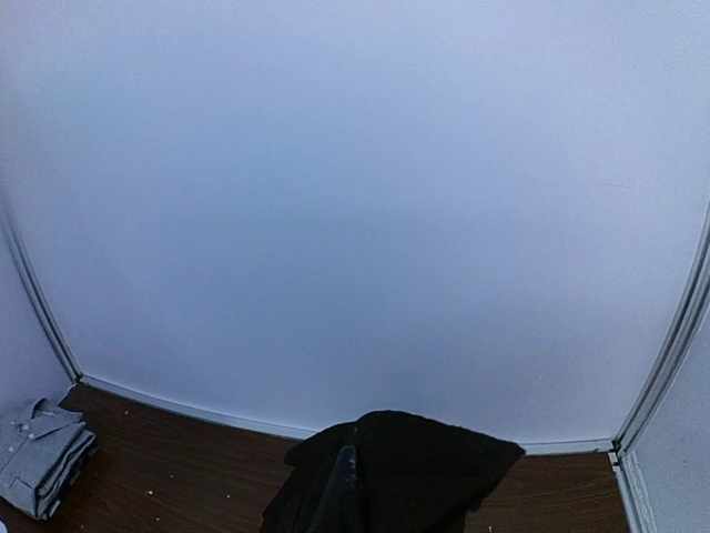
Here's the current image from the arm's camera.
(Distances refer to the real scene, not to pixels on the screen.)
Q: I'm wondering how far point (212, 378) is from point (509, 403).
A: 19.5 in
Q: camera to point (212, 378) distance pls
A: Close to 23.9 in.
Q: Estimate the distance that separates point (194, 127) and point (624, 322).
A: roughly 24.5 in
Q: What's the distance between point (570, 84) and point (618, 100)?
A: My estimate is 2.4 in.
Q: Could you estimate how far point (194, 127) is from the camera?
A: I'd estimate 16.4 in.
